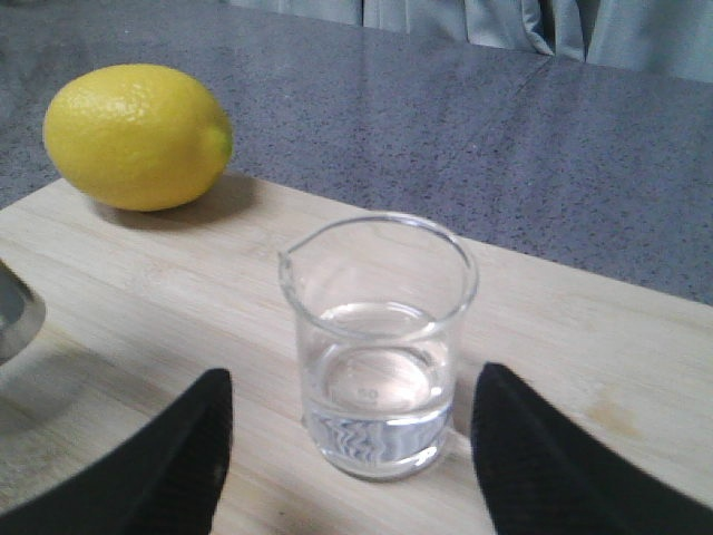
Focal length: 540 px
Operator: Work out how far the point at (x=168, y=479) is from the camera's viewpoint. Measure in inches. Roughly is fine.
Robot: Its depth is about 3 in.
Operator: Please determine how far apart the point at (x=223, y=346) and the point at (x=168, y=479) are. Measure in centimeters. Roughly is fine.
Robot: Straight line: 12 cm.
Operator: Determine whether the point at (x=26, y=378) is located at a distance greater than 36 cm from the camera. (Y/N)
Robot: N
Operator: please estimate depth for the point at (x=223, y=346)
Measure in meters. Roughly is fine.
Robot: That's 0.20 m.
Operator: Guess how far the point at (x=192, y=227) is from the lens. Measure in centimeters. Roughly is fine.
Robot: I'd estimate 25 cm.
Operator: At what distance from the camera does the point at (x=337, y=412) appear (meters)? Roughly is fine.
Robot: Estimated at 0.15 m.
